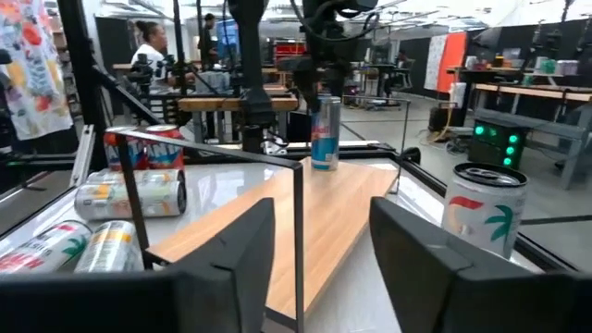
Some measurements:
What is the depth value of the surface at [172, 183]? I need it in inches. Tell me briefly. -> About 19.4 inches from the camera.
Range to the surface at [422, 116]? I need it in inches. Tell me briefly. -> About 179.3 inches from the camera.
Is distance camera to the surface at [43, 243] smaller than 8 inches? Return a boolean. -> False
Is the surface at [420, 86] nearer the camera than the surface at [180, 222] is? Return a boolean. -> False
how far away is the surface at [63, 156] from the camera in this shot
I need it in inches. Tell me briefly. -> Estimated at 31.2 inches.
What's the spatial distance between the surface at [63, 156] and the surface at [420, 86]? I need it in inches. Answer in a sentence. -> That's roughly 183.1 inches.
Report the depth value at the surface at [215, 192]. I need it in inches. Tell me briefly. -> Looks like 23.4 inches.
